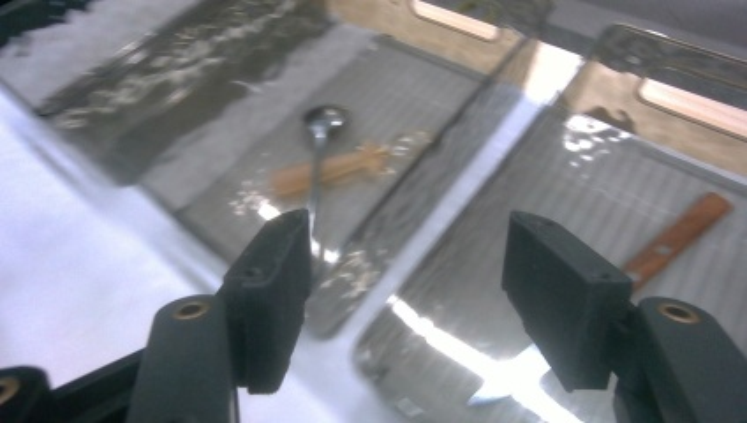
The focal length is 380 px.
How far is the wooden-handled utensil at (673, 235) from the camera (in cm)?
21.7
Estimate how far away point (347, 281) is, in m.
0.195
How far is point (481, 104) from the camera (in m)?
0.232
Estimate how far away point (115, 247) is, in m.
0.268
